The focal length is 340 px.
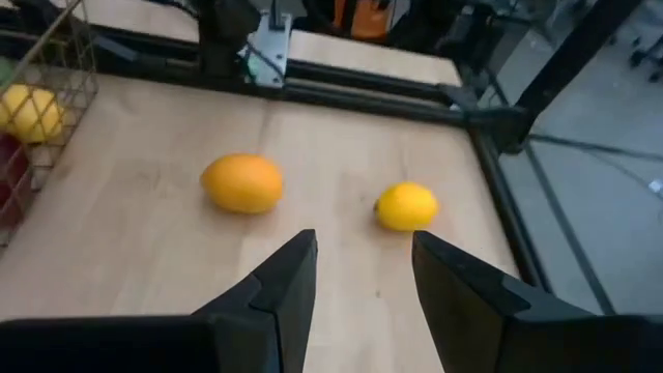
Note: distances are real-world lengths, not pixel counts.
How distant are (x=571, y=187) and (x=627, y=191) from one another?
0.405 meters

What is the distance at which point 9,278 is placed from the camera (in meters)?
0.262

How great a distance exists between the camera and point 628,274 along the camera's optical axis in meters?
1.554

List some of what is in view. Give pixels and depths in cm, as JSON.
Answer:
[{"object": "fruit", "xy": [243, 183], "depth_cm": 30.8}]

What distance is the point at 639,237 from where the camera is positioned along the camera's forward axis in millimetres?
1727

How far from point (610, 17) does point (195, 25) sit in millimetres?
1619

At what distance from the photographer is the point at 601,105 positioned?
100.75 inches

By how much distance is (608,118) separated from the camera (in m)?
2.447

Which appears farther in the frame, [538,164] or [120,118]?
[538,164]

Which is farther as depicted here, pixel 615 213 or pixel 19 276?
pixel 615 213

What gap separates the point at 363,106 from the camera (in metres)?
0.474

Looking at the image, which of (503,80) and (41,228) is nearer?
(41,228)

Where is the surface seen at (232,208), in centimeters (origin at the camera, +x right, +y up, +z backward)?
(-10.0, -2.0, -32.5)

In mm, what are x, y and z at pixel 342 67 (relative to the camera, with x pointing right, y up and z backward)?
(11, 181, -505)

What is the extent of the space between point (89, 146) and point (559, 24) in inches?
148.29

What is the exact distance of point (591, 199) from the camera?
6.013ft

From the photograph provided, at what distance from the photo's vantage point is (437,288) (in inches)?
3.35

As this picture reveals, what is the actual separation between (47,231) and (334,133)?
31.5 cm
